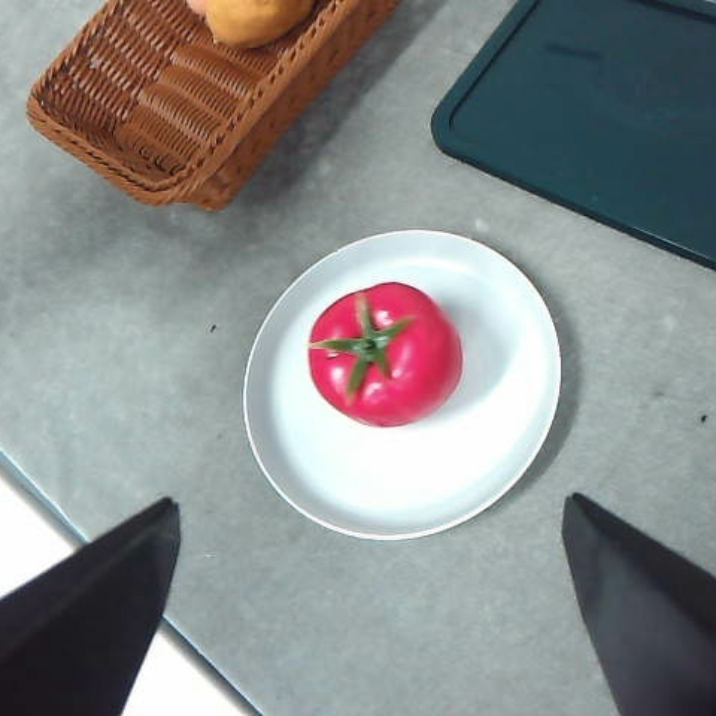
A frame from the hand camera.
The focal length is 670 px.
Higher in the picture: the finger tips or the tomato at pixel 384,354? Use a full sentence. In the picture, the tomato at pixel 384,354 appears higher than the finger tips.
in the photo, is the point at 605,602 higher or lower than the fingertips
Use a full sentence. The point at 605,602 is lower in the photo.
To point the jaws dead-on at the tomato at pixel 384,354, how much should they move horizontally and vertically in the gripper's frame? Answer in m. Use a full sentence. The sideways and vertical offset from the gripper's axis to the tomato at pixel 384,354 is 0.006 meters right and 0.052 meters down.
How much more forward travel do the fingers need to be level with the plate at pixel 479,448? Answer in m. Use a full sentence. The gripper's remaining advance to be level with the plate at pixel 479,448 is 0.219 meters.
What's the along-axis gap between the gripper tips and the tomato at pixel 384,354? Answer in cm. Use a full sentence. To be level with the tomato at pixel 384,354, the gripper must still advance 21.8 centimeters.
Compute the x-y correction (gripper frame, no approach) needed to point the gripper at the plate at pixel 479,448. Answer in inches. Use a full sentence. Aligning the claw with the plate at pixel 479,448 in the gripper frame takes 2.3 inches right and 4.2 inches down.
